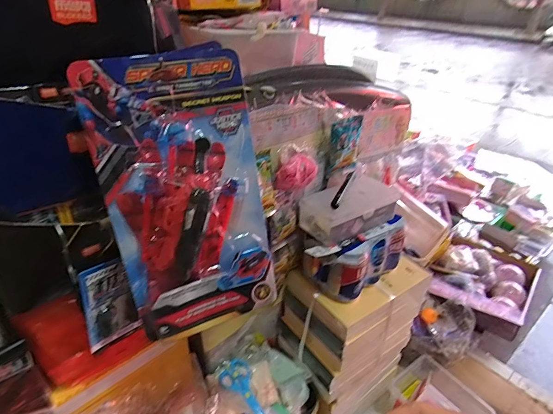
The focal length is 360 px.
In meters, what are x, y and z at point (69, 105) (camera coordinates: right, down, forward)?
(-0.199, -0.098, 0.348)

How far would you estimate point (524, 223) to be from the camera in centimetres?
170.1

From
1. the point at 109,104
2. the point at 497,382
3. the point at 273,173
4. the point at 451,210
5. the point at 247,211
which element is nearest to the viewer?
the point at 109,104

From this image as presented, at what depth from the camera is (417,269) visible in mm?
757

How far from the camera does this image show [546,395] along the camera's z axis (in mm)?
951

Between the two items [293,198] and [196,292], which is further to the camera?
[293,198]

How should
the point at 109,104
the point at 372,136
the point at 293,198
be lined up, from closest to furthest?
the point at 109,104
the point at 293,198
the point at 372,136

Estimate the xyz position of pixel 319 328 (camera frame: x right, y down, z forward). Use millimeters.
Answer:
(83, 234, 695)

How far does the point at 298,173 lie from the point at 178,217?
258 mm

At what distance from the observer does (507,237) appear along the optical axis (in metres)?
1.556

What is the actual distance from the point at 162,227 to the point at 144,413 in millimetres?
360

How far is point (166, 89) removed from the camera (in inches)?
14.52

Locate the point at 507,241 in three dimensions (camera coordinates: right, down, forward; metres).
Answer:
(1.000, 0.149, 1.566)

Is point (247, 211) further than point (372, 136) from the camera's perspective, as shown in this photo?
No

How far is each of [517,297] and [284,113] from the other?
1.027m

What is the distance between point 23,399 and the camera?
0.429 m

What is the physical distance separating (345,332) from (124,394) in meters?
0.369

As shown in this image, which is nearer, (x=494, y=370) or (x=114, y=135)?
(x=114, y=135)

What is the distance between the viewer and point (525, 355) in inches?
47.90

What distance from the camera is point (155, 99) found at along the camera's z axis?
0.368m

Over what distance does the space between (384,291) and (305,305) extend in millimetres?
156

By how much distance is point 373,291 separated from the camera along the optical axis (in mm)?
693

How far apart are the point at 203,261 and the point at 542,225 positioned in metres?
1.914
